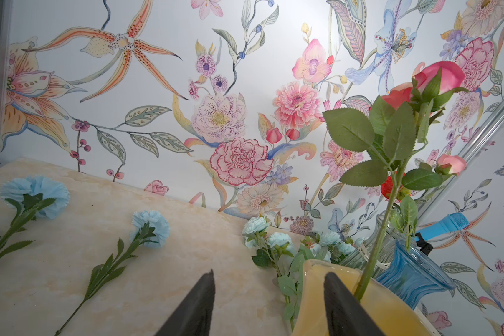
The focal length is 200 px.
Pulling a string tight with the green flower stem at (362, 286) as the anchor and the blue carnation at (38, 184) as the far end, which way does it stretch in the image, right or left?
Left.
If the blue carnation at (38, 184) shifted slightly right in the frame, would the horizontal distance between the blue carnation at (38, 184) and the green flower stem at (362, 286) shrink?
Yes.
